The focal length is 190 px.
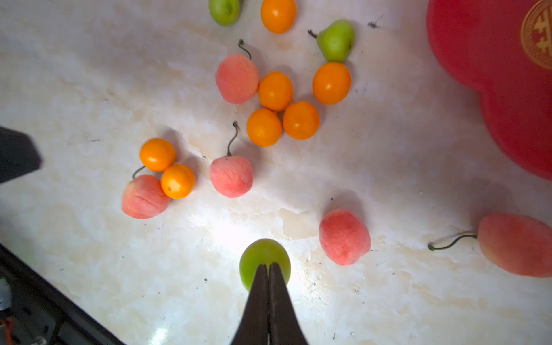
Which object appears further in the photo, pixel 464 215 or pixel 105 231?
pixel 105 231

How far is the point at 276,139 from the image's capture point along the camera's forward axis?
0.177m

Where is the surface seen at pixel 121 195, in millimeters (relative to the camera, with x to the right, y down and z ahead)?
(-174, 35, 230)

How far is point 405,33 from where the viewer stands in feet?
0.583

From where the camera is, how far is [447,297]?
0.562 feet

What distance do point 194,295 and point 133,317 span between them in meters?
0.084

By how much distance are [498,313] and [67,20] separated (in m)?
0.540

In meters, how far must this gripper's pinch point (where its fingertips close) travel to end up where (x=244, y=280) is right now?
0.027

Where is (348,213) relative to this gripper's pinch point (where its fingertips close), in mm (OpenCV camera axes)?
(69, -11, 71)

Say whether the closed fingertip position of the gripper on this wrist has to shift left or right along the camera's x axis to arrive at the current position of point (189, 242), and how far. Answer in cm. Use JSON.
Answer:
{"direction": "left", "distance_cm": 8.6}

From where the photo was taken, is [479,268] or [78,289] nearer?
[479,268]

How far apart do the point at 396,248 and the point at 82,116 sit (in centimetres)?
37.6

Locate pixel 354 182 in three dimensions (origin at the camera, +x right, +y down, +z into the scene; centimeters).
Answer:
(8.2, 1.6, 18.5)

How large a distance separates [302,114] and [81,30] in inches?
11.63

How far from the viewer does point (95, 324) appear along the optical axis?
23.6 cm

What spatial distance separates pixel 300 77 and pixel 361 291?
0.666ft

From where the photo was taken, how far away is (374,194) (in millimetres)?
182

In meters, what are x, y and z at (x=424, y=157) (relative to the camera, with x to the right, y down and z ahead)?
(0.141, -0.006, 0.175)

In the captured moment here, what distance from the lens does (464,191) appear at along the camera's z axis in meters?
0.169

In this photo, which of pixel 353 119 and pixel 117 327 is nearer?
pixel 353 119

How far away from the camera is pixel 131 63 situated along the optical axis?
0.228 metres

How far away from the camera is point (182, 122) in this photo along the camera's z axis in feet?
0.709

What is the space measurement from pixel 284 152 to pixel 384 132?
9.5 centimetres

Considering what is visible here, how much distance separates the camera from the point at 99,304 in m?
0.235

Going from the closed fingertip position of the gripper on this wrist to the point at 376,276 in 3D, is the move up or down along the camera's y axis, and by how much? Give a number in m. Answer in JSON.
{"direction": "down", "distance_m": 0.048}
